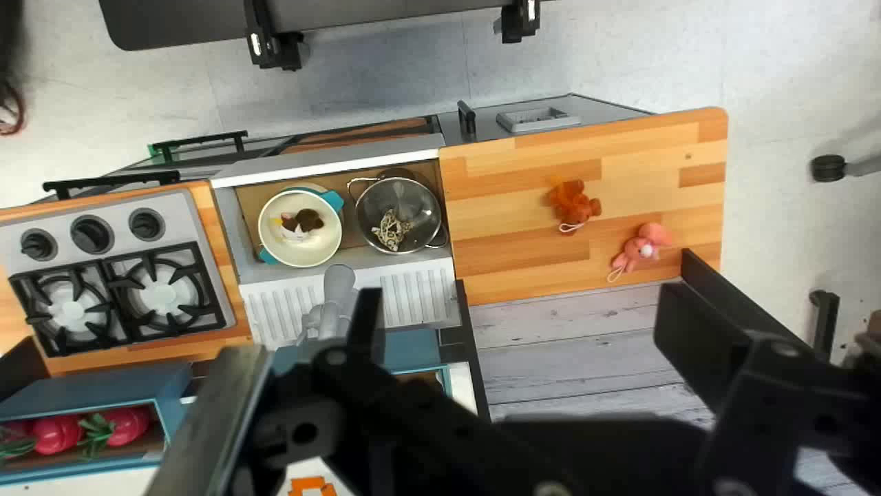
For this image, determine the depth of the sink.
(A) 35 cm
(B) 72 cm
B
Using depth, how far is the pot near (313, 254) from the sink near (331, 162)?
(A) 15 cm
(B) 22 cm
A
Measured side to side, is the pot larger than 25 cm?
(A) No
(B) Yes
A
Give me the depth of the counter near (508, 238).
(A) 43 cm
(B) 72 cm
(C) 121 cm
B
